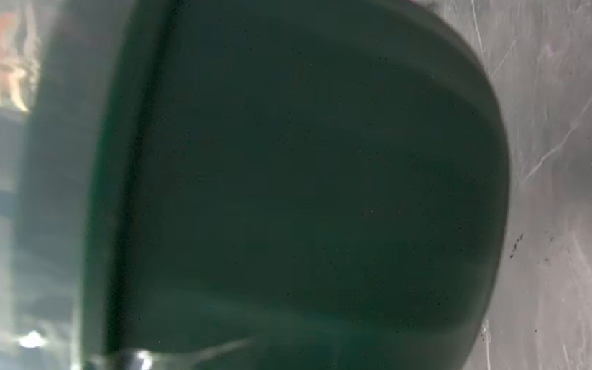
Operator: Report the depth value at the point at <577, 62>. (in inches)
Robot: 10.1 inches
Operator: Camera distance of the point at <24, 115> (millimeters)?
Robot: 62 millimeters
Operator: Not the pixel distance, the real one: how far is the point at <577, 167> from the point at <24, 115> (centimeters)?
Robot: 25.1 centimeters
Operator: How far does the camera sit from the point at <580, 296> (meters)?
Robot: 0.217 meters
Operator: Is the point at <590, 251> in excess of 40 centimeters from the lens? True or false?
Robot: False
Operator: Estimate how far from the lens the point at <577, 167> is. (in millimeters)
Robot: 239 millimeters
